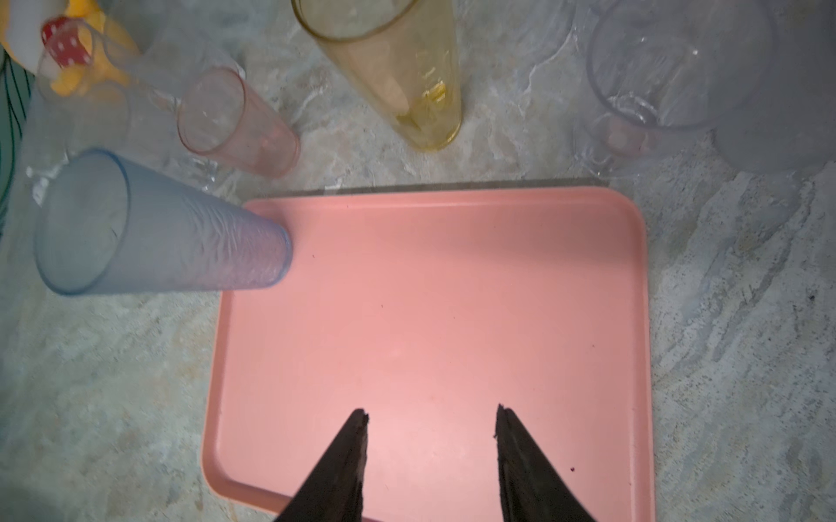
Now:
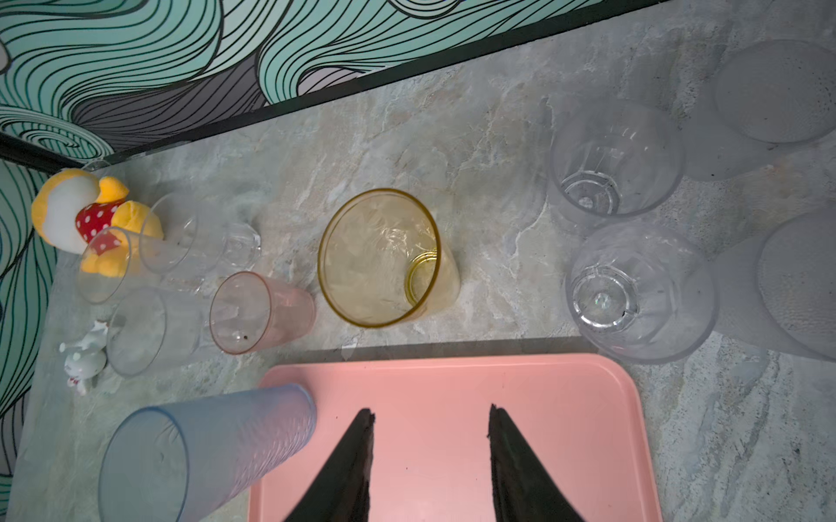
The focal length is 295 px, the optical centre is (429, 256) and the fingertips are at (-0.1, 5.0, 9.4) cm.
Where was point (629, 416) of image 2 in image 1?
[630, 257]
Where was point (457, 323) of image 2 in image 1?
[452, 164]
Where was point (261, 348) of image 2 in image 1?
[232, 161]
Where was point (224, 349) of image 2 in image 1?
[190, 149]
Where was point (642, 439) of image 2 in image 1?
[642, 275]
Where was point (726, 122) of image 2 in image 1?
out of view
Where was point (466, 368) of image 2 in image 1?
[458, 206]
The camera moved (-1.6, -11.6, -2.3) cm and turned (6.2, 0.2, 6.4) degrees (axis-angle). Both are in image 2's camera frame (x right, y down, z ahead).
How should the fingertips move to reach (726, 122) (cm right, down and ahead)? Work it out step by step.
Match in image 1: out of view, so can't triangulate
Estimated depth ~ 20.2 cm
Right of the camera ~ 20.4 cm
Down from the camera ~ -8.7 cm
Offset = (right, down, depth) - fingertips = (20.4, -8.7, 20.2) - (-0.1, 5.0, 9.4) = (20.5, -13.7, 10.8) cm
Between the fingers? no
